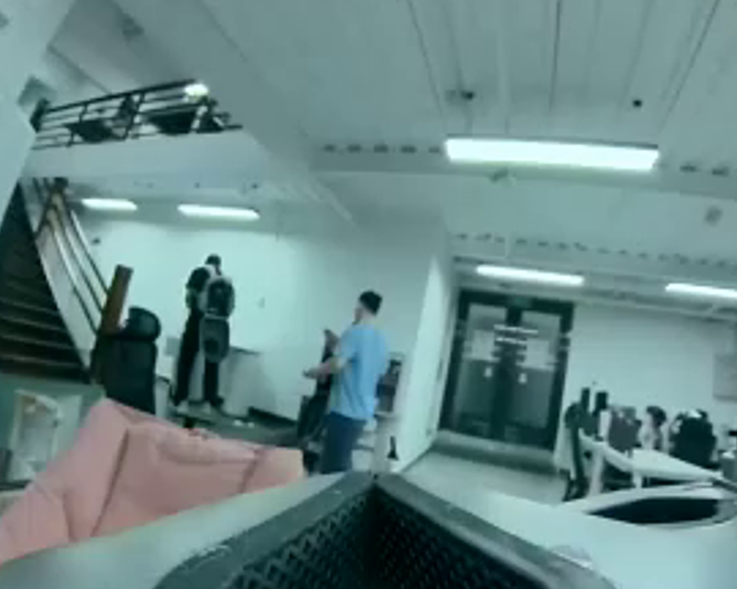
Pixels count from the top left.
From the spot at column 536, row 145, how far is the point @ column 113, row 478? No need to be exact. Reply in plain English.
In the real scene, the spot at column 536, row 145 and the point @ column 113, row 478 are separated by 8 feet, point to point.

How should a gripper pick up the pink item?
Pinch a fold of fabric gently.

How far is the point @ column 113, row 478 from where the picture was taken? No need to be exact. Reply in plain English.
The z-distance from the camera to the point @ column 113, row 478 is 3 feet.

how far away is the spot at column 550, row 197 from the camera in this shot
No need to be exact. Reply in plain English.
The spot at column 550, row 197 is at a depth of 11 feet.

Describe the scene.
This is a bright indoor space with white walls, long ceiling lights and a staircase leading up on the left. Two people stand in the middle distance, and dark double doors are visible further back. A pink fabric item and a black textured object are in the foreground, with tables and chairs to the right.

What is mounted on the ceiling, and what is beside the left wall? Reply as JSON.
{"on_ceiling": "lights", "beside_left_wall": "staircase"}

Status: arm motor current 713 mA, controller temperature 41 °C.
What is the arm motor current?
The arm motor current is 713 mA.

